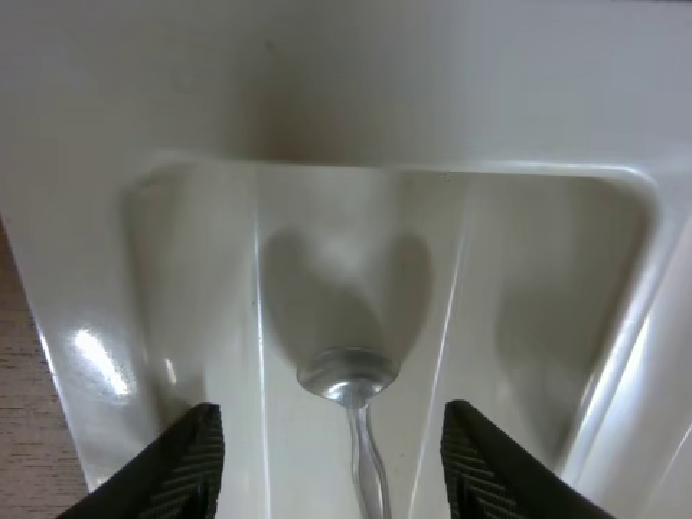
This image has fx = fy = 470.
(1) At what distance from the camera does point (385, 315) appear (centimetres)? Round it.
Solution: Depth: 13cm.
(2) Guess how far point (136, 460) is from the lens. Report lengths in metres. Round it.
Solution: The camera is 0.07m from point (136, 460).
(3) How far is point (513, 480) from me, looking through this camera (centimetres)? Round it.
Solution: Somewhere near 6cm.
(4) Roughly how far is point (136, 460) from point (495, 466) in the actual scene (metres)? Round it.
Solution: approx 0.05m
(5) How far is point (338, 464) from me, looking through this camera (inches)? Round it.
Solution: Roughly 6in.
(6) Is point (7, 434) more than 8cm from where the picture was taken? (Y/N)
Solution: Y
